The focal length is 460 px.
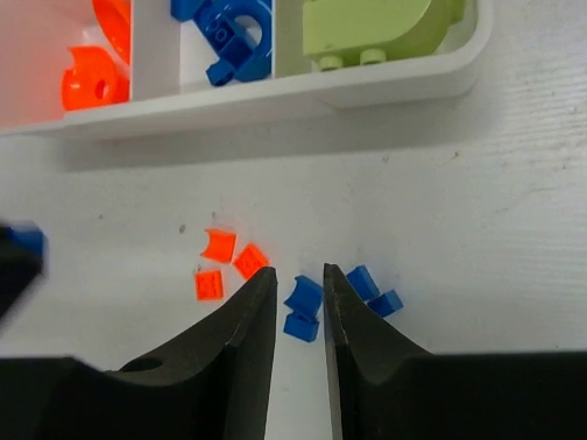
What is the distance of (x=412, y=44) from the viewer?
6.00 inches

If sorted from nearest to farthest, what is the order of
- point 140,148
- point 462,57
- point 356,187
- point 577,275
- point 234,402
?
1. point 234,402
2. point 462,57
3. point 577,275
4. point 356,187
5. point 140,148

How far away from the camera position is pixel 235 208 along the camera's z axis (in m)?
0.259

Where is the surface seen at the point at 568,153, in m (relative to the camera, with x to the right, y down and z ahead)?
(0.113, -0.027, 0.182)

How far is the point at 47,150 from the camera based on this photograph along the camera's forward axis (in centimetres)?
33.7

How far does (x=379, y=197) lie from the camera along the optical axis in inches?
8.66

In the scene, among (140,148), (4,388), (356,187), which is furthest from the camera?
(140,148)

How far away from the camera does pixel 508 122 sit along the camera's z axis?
19.3 cm

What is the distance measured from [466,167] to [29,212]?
0.308 meters

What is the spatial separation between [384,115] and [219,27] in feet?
0.312

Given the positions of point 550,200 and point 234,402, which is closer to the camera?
point 234,402

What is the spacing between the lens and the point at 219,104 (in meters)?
0.188

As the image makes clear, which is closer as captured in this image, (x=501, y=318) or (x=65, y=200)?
(x=501, y=318)

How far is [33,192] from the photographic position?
34.4cm

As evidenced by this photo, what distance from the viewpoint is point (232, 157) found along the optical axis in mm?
260

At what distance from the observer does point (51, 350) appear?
1.088 feet

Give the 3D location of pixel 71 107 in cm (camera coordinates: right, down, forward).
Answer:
(-13.9, -7.0, 29.2)

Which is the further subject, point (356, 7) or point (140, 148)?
point (140, 148)

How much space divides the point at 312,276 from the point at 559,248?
0.374 feet

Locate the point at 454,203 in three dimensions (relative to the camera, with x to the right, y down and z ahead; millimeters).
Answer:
(72, -8, 203)

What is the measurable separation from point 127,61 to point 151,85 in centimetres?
4.4

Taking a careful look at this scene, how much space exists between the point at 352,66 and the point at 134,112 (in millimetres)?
102

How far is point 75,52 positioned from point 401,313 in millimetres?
253
